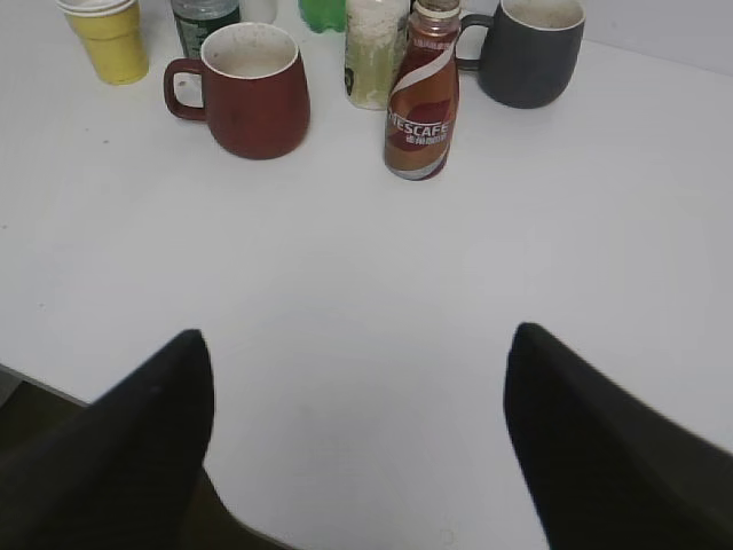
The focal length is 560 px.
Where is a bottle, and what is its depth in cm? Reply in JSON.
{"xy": [424, 97], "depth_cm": 41.1}
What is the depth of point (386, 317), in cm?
39.5
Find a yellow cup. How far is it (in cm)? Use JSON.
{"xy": [110, 37], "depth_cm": 49.3}
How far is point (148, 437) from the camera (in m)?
0.089
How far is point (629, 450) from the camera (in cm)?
7.4
